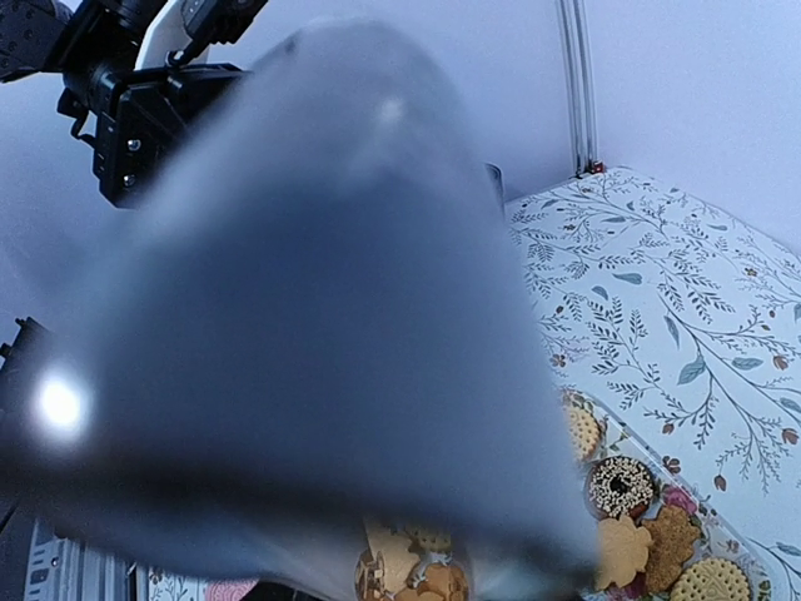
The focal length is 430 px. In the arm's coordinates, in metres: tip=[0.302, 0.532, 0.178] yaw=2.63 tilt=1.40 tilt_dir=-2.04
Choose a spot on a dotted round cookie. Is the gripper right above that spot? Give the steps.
Dotted round cookie: at (618, 487)
Spot straight below the gripper: (441, 574)
Gap right in the picture ≈ 0.097 m
Gap up in the picture ≈ 0.064 m
Picture right, in the arm's axes = (cos(yaw), sin(yaw)) = (cos(2.63), sin(2.63)) = (-0.872, 0.490)
Picture up, in the arm's axes = (-sin(yaw), cos(yaw)) = (-0.490, -0.872)
Move = gap right · picture right + gap up · picture up = 0.097 · (-0.872, 0.490) + 0.064 · (-0.490, -0.872) = (-0.116, -0.008) m
New position = tip + move = (0.302, 0.532) + (-0.116, -0.008) = (0.186, 0.524) m
Length of the move = √((-0.116)² + (-0.008)²) = 0.116 m
Lined up (within 0.02 m)? 0.116 ≥ 0.02, so no
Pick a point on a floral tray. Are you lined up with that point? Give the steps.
Floral tray: at (719, 541)
Spot straight below the gripper: (441, 574)
Gap right in the picture ≈ 0.151 m
Gap up in the picture ≈ 0.011 m
Picture right, in the arm's axes = (cos(yaw), sin(yaw)) = (cos(2.63), sin(2.63)) = (-0.872, 0.490)
Picture up, in the arm's axes = (-sin(yaw), cos(yaw)) = (-0.490, -0.872)
Move = gap right · picture right + gap up · picture up = 0.151 · (-0.872, 0.490) + 0.011 · (-0.490, -0.872) = (-0.137, 0.064) m
New position = tip + move = (0.302, 0.532) + (-0.137, 0.064) = (0.165, 0.596) m
Length of the move = √((-0.137)² + 0.064²) = 0.151 m
Lined up (within 0.02 m)? 0.151 ≥ 0.02, so no
